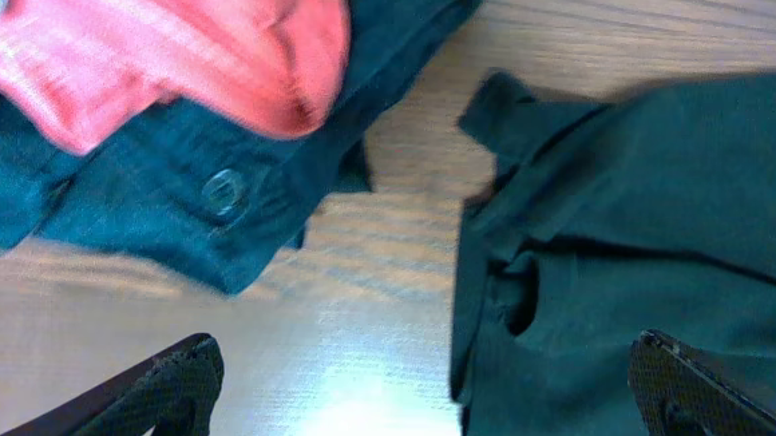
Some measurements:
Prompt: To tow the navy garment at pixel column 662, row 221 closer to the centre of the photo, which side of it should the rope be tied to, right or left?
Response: left

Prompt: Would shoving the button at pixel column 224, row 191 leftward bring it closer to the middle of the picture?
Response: no

